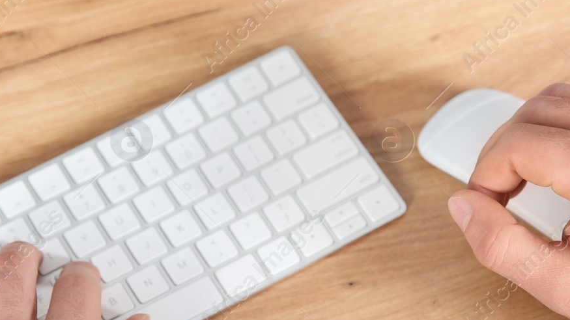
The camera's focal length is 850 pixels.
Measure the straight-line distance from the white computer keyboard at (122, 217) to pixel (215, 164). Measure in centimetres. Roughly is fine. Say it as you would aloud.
Five centimetres
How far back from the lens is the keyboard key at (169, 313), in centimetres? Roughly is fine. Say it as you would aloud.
Forty centimetres
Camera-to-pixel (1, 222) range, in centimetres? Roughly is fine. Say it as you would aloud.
Forty centimetres
